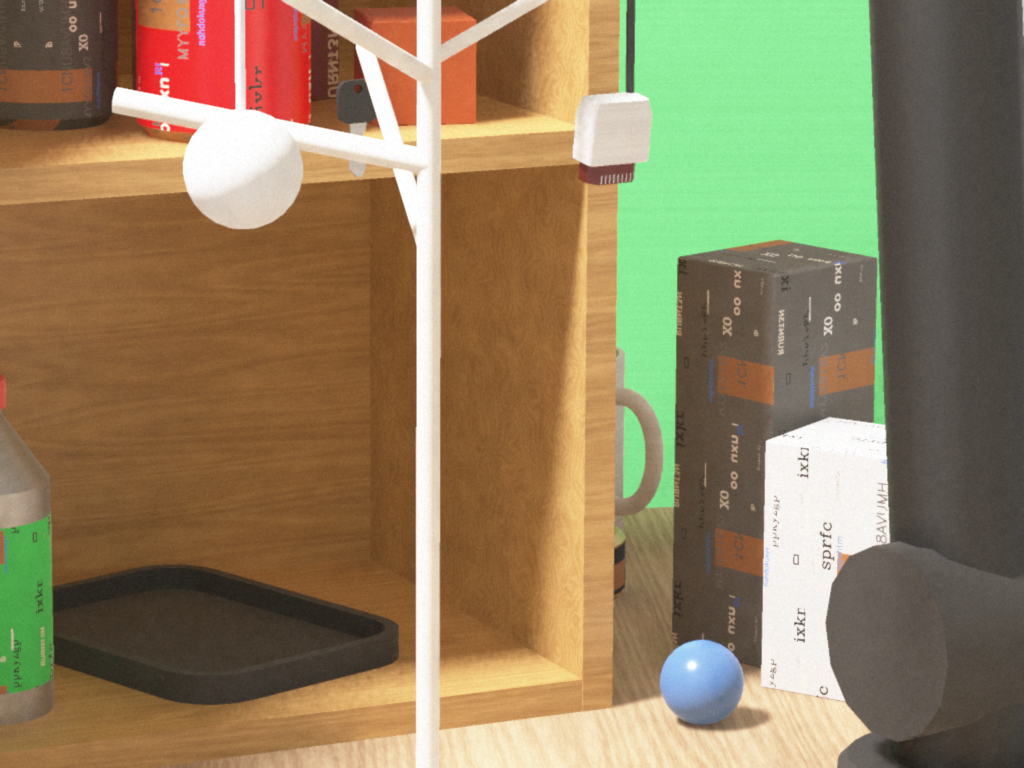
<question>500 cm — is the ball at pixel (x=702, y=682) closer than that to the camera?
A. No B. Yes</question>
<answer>B.</answer>
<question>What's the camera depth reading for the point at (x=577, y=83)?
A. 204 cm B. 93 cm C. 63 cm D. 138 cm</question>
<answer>A.</answer>
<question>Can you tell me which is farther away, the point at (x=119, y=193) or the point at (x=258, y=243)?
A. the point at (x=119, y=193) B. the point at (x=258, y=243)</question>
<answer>B.</answer>
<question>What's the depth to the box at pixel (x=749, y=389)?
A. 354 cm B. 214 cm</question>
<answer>B.</answer>
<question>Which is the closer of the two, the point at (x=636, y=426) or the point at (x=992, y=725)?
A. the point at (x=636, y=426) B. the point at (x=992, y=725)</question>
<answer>B.</answer>
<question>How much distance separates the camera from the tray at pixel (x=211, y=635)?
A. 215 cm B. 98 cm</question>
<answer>A.</answer>
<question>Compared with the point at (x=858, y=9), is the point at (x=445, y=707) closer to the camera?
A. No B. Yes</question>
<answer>B.</answer>
